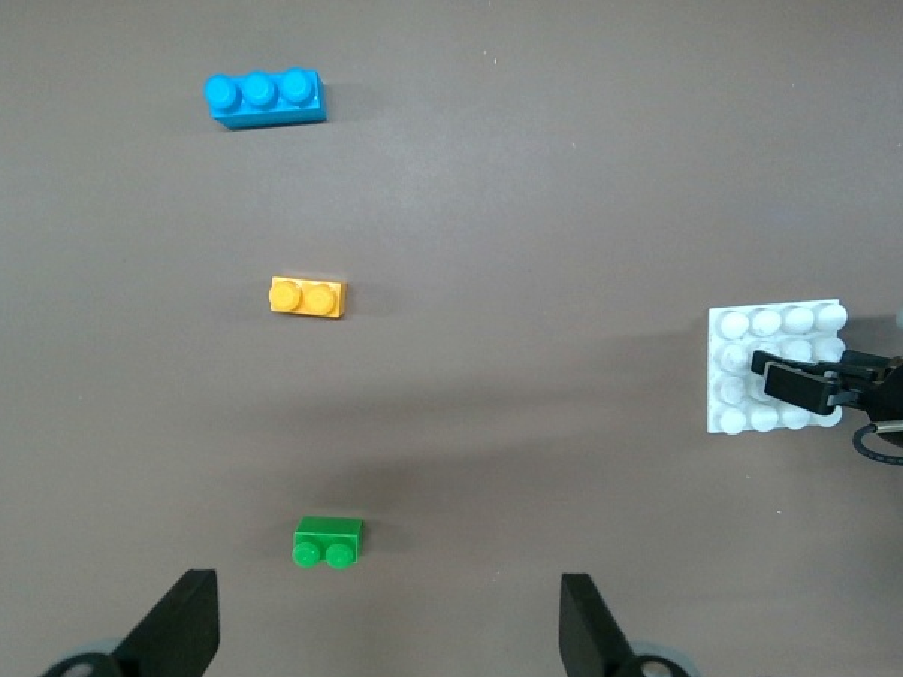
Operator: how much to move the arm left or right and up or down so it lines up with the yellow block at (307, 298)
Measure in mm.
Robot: Before approaching the yellow block at (307, 298), the arm must first move 101 mm left and 91 mm up.
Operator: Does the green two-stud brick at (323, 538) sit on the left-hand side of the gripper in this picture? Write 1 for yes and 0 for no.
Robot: 1
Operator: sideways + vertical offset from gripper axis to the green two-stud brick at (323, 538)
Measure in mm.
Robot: In the gripper frame, pointing the fingers straight at the green two-stud brick at (323, 538) calls for a shift of 92 mm left and 140 mm down.
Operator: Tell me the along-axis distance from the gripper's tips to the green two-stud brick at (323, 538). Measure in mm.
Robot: Along the tool axis, the green two-stud brick at (323, 538) sits beyond the tool tip by 383 mm.
